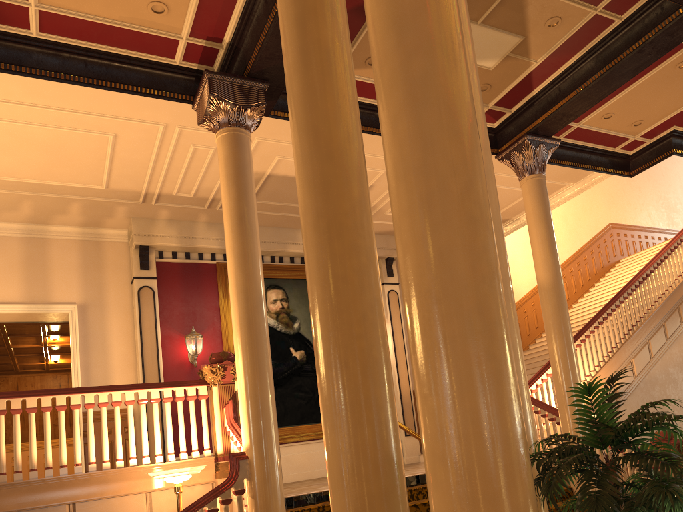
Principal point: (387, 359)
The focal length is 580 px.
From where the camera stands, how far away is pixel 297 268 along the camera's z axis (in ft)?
37.6

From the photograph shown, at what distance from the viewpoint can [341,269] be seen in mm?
2624

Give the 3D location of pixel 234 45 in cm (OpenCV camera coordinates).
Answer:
(-160, -320, 590)

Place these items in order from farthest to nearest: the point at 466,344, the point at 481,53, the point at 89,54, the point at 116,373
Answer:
the point at 116,373 → the point at 481,53 → the point at 89,54 → the point at 466,344

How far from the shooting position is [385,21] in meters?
2.05

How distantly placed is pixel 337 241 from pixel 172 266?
857cm

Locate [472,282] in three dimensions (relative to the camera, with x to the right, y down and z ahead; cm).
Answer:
(27, -25, 187)

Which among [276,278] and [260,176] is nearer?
[260,176]

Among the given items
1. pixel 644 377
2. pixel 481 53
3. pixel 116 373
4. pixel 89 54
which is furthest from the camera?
pixel 644 377

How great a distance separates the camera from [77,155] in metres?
7.73

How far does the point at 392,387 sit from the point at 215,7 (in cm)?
471

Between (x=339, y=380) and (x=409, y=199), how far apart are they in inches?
36.1

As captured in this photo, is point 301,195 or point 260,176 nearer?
point 301,195

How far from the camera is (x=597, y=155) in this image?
9.46m

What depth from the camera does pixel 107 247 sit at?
10.1m

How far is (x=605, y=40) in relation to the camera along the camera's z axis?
6631 mm

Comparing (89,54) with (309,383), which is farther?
(309,383)

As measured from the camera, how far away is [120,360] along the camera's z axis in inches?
388

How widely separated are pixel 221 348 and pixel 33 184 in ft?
12.5

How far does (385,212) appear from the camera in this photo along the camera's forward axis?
36.1 ft

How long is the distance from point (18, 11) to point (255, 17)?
2074 millimetres

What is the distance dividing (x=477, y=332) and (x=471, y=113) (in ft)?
2.62

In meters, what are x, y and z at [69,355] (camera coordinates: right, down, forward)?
(-6.87, -0.08, 12.54)
